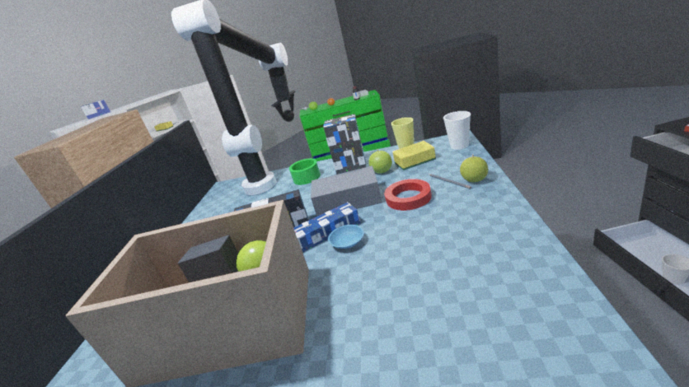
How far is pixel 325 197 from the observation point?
0.862 metres

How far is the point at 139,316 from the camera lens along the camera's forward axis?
0.492 meters

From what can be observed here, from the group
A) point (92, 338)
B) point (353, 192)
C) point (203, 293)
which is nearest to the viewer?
point (203, 293)

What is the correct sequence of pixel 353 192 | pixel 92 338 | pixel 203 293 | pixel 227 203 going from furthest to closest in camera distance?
1. pixel 227 203
2. pixel 353 192
3. pixel 92 338
4. pixel 203 293

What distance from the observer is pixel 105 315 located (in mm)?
489

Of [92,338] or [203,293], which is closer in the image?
[203,293]

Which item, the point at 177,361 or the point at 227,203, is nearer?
the point at 177,361

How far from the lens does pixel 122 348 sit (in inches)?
20.51

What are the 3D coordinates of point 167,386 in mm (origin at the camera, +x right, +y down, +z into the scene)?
(-280, 307, 549)

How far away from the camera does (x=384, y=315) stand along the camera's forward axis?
22.45 inches

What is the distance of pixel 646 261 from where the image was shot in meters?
1.507

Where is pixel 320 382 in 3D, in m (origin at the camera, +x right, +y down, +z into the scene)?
(-0.034, 0.269, 0.495)

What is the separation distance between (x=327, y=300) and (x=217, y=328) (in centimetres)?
19.6

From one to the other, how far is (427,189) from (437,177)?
0.098m

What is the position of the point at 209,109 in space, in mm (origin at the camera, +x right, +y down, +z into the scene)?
(-917, -576, 2332)

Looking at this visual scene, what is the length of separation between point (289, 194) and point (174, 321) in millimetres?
408

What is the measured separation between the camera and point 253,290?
1.572 feet

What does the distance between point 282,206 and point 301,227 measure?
17.8cm

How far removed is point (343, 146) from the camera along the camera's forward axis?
1043 millimetres

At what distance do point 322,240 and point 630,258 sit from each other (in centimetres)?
139.8

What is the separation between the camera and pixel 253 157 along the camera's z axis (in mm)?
1076

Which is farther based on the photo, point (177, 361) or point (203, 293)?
point (177, 361)

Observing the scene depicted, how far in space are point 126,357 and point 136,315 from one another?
0.314ft
